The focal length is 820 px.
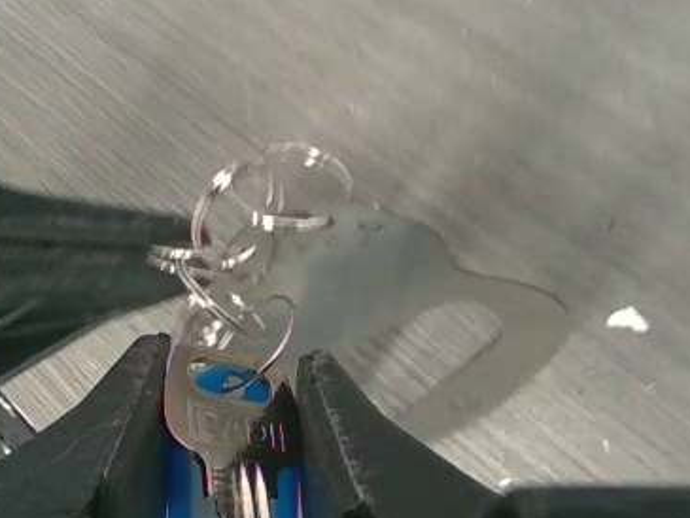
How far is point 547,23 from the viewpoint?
24.3 cm

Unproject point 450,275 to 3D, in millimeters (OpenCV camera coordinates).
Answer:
(32, 5, 260)

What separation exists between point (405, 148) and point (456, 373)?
0.07 meters

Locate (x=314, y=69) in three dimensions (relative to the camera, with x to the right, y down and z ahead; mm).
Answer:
(-11, -63, 275)

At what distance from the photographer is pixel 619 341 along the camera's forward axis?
9.54 inches

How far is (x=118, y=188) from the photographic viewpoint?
0.31 meters

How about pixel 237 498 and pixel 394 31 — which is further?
pixel 394 31

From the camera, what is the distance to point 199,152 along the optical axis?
29.7 centimetres

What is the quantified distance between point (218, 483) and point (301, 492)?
0.048 ft

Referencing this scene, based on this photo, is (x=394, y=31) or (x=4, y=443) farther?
(x=4, y=443)

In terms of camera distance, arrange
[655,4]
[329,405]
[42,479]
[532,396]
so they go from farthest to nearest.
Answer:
[532,396] → [655,4] → [329,405] → [42,479]

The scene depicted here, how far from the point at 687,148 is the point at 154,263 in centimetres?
14.7

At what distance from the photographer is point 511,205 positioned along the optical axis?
25.2 cm

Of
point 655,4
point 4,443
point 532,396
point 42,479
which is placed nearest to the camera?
point 42,479

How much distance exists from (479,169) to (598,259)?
4.4cm

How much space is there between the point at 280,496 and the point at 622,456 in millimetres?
151

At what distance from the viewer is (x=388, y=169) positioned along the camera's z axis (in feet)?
0.88

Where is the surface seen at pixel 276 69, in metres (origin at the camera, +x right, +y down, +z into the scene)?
(-0.024, -0.065, 0.281)

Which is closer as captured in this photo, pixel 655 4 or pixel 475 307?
pixel 655 4

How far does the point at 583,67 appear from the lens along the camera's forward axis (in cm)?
24.0

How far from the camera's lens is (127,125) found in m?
0.31

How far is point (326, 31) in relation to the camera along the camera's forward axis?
0.27 meters

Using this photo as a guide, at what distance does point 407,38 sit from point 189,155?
91 mm
